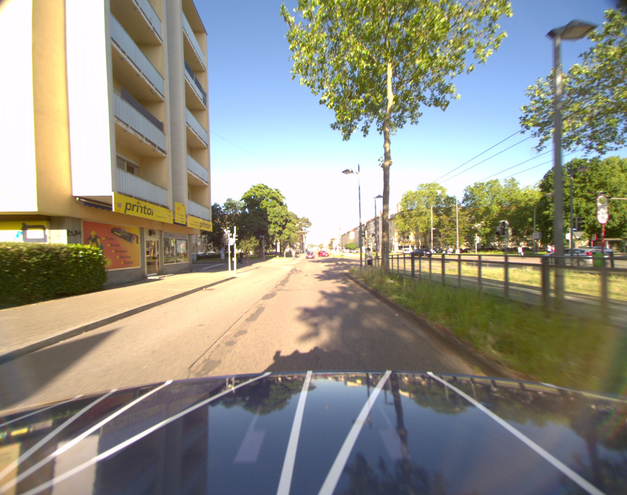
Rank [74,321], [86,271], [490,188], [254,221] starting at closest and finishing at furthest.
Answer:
[74,321] → [86,271] → [254,221] → [490,188]

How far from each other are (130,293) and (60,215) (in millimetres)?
3610

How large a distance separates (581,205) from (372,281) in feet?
166

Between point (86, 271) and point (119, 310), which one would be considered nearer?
point (119, 310)

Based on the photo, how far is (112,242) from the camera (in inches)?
430

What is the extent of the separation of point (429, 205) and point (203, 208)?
65558mm

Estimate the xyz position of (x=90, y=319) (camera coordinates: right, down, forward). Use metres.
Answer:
(-5.45, 1.77, 5.59)

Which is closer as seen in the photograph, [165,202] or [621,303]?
[621,303]

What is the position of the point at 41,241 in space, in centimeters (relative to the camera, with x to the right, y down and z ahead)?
(-1022, -21, 867)

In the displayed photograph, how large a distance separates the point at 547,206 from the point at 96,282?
61694 mm

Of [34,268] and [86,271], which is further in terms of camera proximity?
[86,271]

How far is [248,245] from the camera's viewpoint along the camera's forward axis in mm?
69417

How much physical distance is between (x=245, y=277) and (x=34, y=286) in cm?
987

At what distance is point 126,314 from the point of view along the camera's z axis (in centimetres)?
609

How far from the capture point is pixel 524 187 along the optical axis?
66283 millimetres

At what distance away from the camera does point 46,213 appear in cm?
791

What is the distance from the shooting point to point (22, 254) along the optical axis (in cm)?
649

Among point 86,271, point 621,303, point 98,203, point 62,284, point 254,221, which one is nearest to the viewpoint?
point 621,303

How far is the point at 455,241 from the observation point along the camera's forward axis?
5497 centimetres

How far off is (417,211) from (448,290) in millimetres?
71068

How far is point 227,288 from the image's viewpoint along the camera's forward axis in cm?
1102

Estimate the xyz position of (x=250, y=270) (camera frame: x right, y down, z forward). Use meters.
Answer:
(-5.96, 2.17, 22.13)

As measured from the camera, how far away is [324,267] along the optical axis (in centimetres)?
2173
